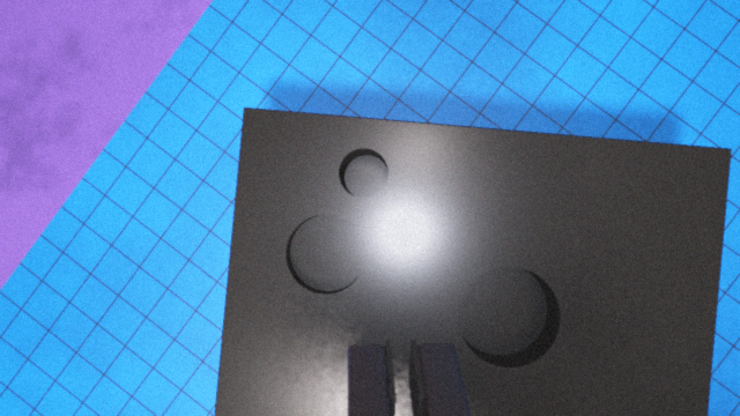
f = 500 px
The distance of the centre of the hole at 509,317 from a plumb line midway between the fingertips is 4 cm.
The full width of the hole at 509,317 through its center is 3 cm.
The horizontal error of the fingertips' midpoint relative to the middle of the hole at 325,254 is 3 cm.
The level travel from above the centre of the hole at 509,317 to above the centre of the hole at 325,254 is 6 cm.
